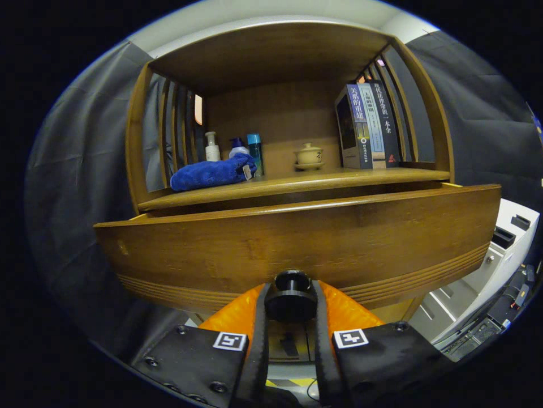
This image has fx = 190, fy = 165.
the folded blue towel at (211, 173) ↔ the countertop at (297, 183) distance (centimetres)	21.1
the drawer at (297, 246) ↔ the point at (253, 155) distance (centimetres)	47.9
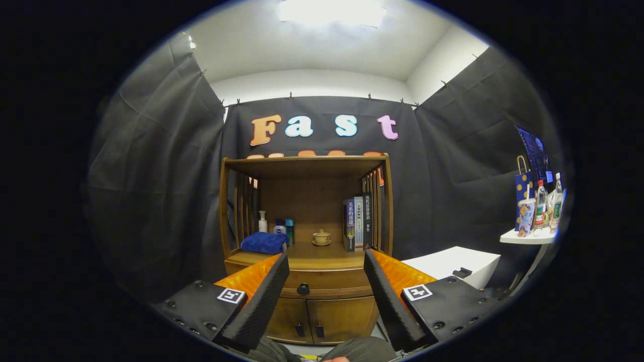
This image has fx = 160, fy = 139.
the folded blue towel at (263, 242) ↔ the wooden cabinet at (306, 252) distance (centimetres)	19.2
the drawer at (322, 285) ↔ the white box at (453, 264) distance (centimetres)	65.3
